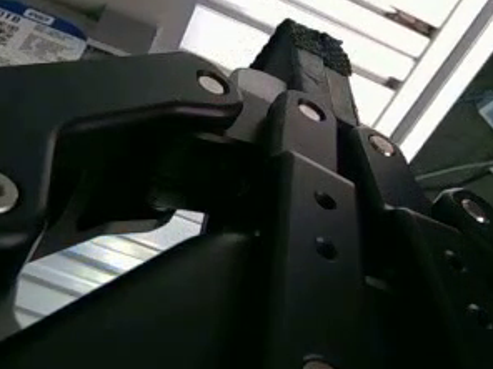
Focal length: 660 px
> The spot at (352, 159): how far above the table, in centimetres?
Approximately 24.9 cm.
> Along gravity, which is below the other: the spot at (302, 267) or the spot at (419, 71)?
The spot at (419, 71).
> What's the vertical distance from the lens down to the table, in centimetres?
Approximately 35.0 cm.
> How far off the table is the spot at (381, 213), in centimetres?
Approximately 26.7 cm.
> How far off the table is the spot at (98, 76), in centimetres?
Approximately 26.2 cm.
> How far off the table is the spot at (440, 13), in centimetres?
Approximately 0.0 cm.
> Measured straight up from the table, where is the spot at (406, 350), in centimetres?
Approximately 29.4 cm.
